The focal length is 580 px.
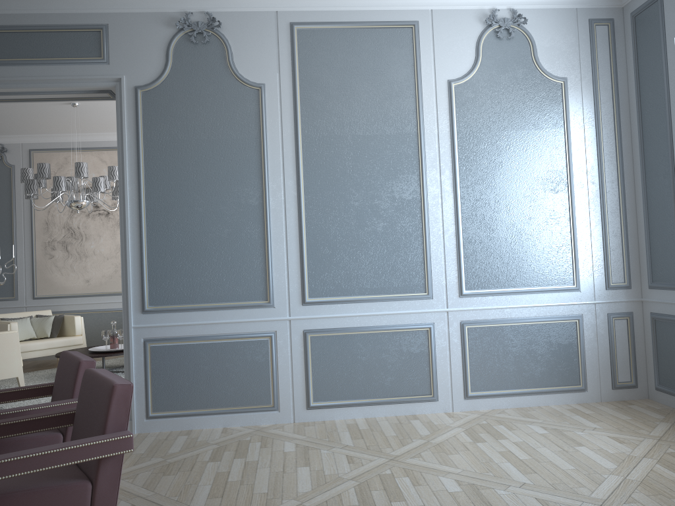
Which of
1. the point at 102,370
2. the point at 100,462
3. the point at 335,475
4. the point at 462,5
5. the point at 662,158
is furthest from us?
the point at 462,5

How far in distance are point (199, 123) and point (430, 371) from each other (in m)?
2.19

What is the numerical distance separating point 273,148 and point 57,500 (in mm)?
2448

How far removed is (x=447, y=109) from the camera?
12.7 feet

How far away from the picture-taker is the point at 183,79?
12.3 ft

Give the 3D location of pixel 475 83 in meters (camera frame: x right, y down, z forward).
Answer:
(0.92, -1.06, 3.90)

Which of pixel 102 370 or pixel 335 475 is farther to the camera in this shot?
pixel 335 475

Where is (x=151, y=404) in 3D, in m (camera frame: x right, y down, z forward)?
(-1.16, 1.01, 3.65)

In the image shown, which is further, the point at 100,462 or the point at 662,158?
the point at 662,158

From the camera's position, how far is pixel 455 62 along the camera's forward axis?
3.89m

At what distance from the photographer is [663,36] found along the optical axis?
359cm

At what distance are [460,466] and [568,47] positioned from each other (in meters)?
2.84

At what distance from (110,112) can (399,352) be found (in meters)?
4.35

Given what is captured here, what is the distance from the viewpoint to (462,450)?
302 centimetres

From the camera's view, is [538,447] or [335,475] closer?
[335,475]

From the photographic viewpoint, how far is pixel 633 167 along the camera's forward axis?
13.0ft

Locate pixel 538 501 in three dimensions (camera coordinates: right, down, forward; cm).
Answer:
(81, 104, 236)

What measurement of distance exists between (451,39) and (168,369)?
283cm

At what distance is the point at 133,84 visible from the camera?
12.2ft

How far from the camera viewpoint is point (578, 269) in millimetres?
3897

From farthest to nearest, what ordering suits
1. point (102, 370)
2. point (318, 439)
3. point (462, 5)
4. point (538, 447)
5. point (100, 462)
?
point (462, 5) → point (318, 439) → point (538, 447) → point (102, 370) → point (100, 462)

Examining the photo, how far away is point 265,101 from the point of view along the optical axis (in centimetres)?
378

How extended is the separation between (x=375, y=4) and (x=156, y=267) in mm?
2225
